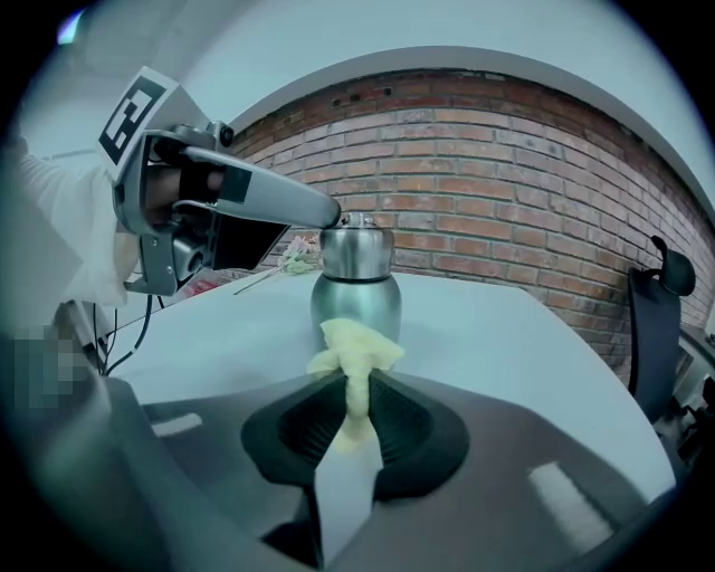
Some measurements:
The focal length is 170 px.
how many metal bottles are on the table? There is one metal bottle on the table.
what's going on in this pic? A wrist-camera view shows a gripper pinching a pale yellow cloth in front of a metal bottle on a white table, with another robot arm's gripper at the bottle's top and a brick wall behind.
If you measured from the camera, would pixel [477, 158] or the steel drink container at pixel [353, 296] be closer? steel drink container at pixel [353, 296]
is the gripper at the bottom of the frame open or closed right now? It's closed on a piece of pale yellow cloth.
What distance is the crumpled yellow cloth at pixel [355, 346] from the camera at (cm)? 10.8
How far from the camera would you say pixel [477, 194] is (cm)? 40.7
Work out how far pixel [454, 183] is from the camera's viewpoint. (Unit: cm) 42.4
